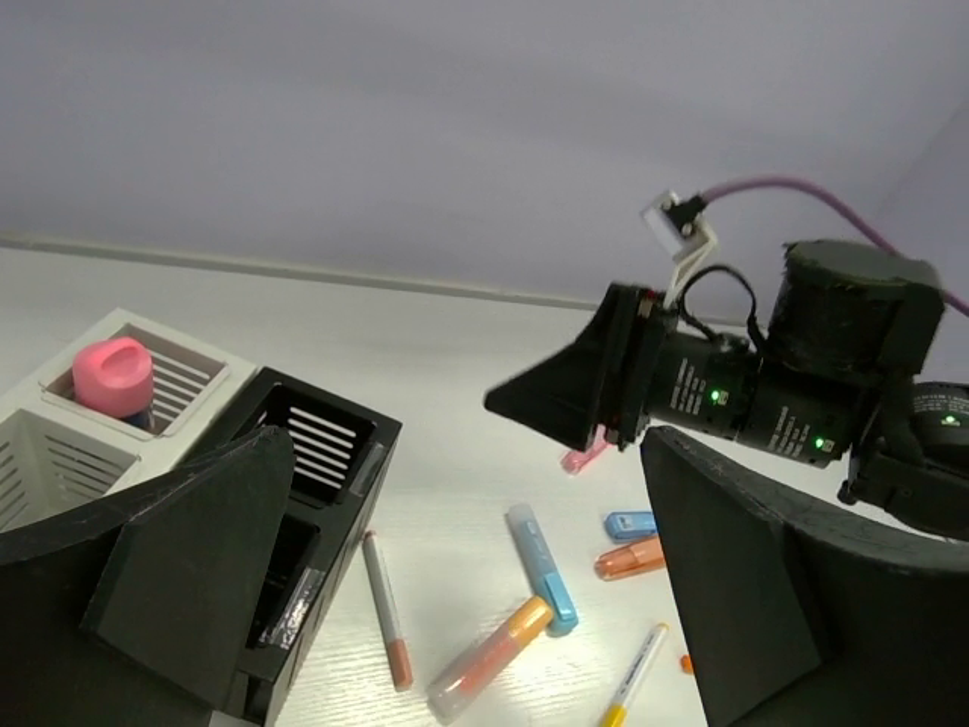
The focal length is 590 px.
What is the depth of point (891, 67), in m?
0.736
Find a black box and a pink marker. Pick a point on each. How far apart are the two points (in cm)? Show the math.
Black box: pixel (344, 443), depth ≈ 42.5 cm
Pink marker: pixel (112, 371), depth ≈ 34.3 cm
Offset in the image plane ≈ 12.7 cm
Depth offset = 42.5 - 34.3 = 8.2 cm
Distance = √(offset in the image plane² + depth offset²) = √(12.7² + 8.2²) = 15.1 cm
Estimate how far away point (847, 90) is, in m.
0.745
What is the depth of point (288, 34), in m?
0.563
